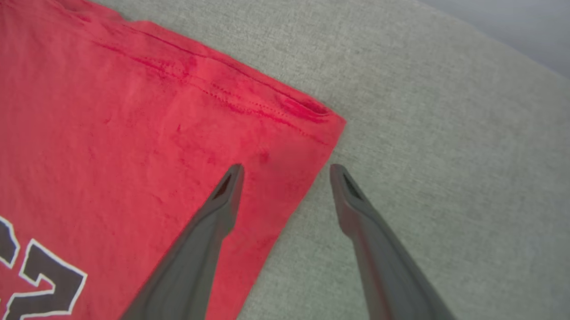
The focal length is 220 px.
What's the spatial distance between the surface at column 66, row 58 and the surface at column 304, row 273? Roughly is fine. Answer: approx. 8 inches
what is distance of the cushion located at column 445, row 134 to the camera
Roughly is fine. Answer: approx. 5 inches
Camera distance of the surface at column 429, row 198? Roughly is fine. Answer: approx. 5 inches
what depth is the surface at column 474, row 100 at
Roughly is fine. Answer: approx. 5 inches
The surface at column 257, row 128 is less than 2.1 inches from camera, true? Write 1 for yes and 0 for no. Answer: 0
